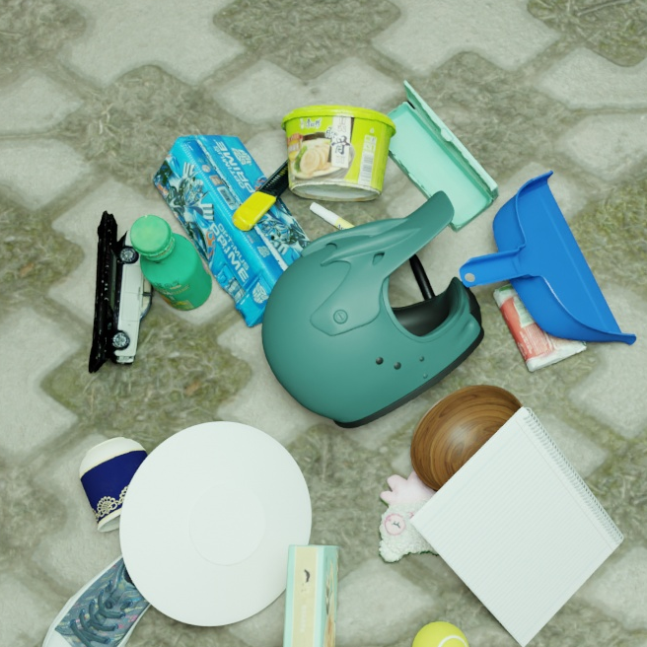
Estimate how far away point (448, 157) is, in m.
1.131
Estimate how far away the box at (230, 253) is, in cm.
117.5
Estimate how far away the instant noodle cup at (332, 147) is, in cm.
114.7
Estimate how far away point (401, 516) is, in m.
1.060
